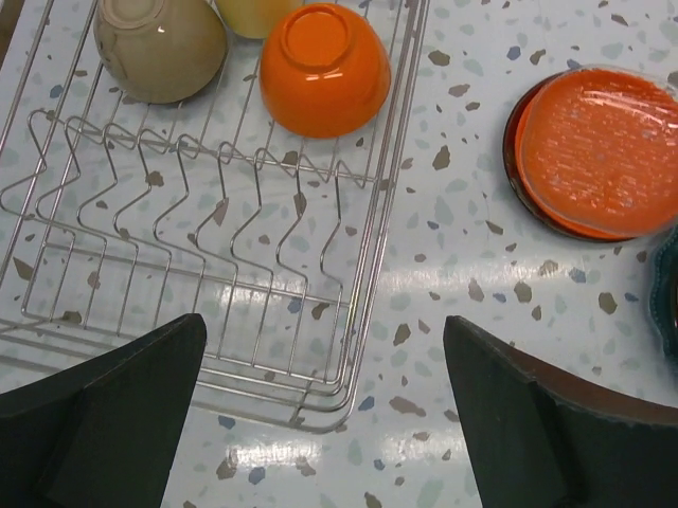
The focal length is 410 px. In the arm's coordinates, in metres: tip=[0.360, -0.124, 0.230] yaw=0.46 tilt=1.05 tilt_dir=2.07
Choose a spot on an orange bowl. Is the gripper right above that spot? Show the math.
Orange bowl: at (325, 71)
Spot straight below the gripper: (349, 335)
Offset right in the picture ≈ -0.015 m
Offset up in the picture ≈ 0.196 m
Picture right, in the arm's axes = (cos(yaw), sin(yaw)) = (cos(0.46), sin(0.46)) = (0.896, 0.444)
Picture up, in the arm's axes = (-sin(yaw), cos(yaw)) = (-0.444, 0.896)
Move = offset right · picture right + offset up · picture up = -0.015 · (0.896, 0.444) + 0.196 · (-0.444, 0.896) = (-0.100, 0.169) m
Target = tip + move = (0.360, -0.124) + (-0.100, 0.169) = (0.260, 0.045) m
Length of the move = √((-0.100)² + 0.169²) = 0.196 m
Lined up (within 0.02 m)? 0.196 ≥ 0.02, so no
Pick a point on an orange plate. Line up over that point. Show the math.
Orange plate: at (596, 148)
Spot straight below the gripper: (349, 335)
Offset right in the picture ≈ 0.215 m
Offset up in the picture ≈ 0.158 m
Picture right, in the arm's axes = (cos(yaw), sin(yaw)) = (cos(0.46), sin(0.46)) = (0.896, 0.444)
Picture up, in the arm's axes = (-sin(yaw), cos(yaw)) = (-0.444, 0.896)
Move = offset right · picture right + offset up · picture up = 0.215 · (0.896, 0.444) + 0.158 · (-0.444, 0.896) = (0.122, 0.237) m
Target = tip + move = (0.360, -0.124) + (0.122, 0.237) = (0.482, 0.113) m
Length of the move = √(0.122² + 0.237²) = 0.267 m
Lined up before the move (within 0.02 m)? 0.267 ≥ 0.02, so no
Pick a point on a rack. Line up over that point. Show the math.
Rack: at (146, 214)
Spot straight below the gripper: (349, 335)
Offset right in the picture ≈ -0.190 m
Offset up in the picture ≈ 0.111 m
Picture right, in the arm's axes = (cos(yaw), sin(yaw)) = (cos(0.46), sin(0.46)) = (0.896, 0.444)
Picture up, in the arm's axes = (-sin(yaw), cos(yaw)) = (-0.444, 0.896)
Move = offset right · picture right + offset up · picture up = -0.190 · (0.896, 0.444) + 0.111 · (-0.444, 0.896) = (-0.220, 0.015) m
Target = tip + move = (0.360, -0.124) + (-0.220, 0.015) = (0.140, -0.109) m
Length of the move = √((-0.220)² + 0.015²) = 0.221 m
Lined up before the move (within 0.02 m)? 0.221 ≥ 0.02, so no
